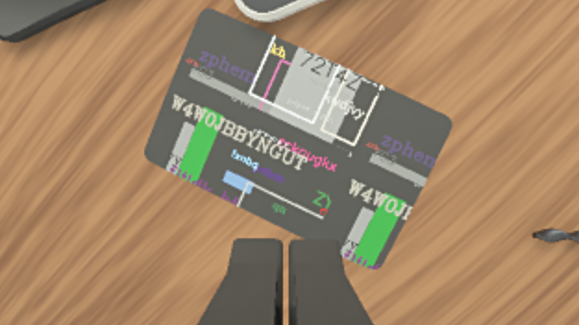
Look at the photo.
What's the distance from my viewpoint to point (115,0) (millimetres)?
166 millimetres
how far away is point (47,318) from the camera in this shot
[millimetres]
191 millimetres
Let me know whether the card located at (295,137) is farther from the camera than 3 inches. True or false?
true
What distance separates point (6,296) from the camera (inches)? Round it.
8 inches
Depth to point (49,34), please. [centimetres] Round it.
17 centimetres
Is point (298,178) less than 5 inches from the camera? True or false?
false
